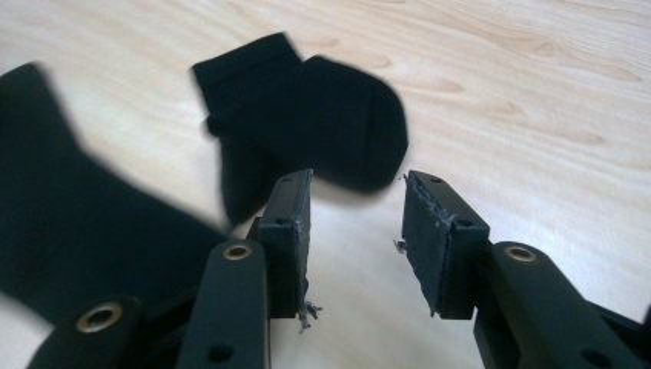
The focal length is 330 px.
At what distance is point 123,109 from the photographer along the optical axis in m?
0.221

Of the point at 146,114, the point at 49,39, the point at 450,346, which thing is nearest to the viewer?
the point at 450,346

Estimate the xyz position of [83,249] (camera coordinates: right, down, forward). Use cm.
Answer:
(-12.8, 3.5, 17.6)

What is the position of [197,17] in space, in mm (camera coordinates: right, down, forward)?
(-99, -129, 258)

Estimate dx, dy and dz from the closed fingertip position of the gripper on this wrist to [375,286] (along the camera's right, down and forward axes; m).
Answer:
(0.016, 0.044, 0.051)

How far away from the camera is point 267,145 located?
193mm

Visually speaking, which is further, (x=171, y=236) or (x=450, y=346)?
(x=171, y=236)

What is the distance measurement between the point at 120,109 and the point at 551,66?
28.8cm

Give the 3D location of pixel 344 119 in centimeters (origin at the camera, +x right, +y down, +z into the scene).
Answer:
(1.2, -3.8, 19.6)

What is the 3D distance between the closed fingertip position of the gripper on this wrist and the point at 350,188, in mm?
76

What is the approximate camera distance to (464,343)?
15.1 cm

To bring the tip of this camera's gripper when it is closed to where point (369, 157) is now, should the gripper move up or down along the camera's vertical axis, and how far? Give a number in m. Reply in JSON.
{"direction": "up", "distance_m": 0.021}

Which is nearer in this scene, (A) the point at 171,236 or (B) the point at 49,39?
(A) the point at 171,236

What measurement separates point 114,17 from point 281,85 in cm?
16.3

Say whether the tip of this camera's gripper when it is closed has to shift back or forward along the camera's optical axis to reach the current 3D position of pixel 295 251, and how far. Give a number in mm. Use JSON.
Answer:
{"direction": "back", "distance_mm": 38}

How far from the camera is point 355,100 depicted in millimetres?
201

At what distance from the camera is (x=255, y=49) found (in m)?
0.234

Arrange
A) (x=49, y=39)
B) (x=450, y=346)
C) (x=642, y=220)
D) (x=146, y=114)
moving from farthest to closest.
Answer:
(x=49, y=39), (x=146, y=114), (x=642, y=220), (x=450, y=346)

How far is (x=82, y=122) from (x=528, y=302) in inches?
10.25

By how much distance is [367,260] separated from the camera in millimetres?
170

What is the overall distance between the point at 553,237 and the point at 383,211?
0.286 feet

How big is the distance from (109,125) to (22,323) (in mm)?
119

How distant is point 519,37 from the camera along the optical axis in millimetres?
233

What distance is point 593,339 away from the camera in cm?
4.8

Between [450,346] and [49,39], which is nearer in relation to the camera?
[450,346]

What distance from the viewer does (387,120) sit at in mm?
198

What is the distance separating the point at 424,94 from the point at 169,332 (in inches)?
7.78
